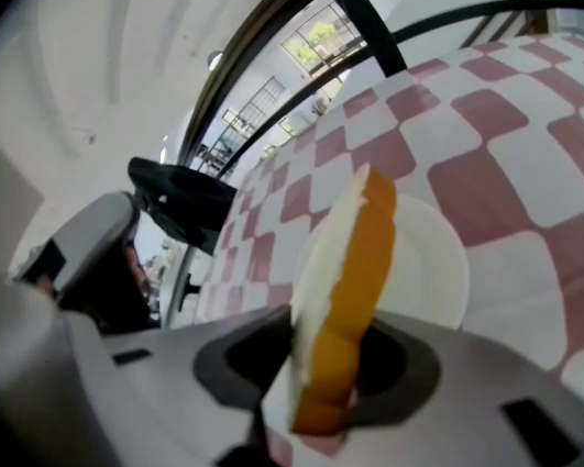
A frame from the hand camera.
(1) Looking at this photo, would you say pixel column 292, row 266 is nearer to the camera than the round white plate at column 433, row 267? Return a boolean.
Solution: False
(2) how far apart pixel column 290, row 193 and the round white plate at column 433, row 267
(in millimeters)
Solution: Roughly 232 mm.
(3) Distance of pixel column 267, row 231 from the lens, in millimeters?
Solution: Roughly 286 mm.
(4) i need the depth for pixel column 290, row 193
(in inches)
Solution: Roughly 10.9 in.
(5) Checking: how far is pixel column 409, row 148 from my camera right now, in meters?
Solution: Roughly 0.136 m.
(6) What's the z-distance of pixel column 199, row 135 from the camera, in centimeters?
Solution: Roughly 57.5 cm.
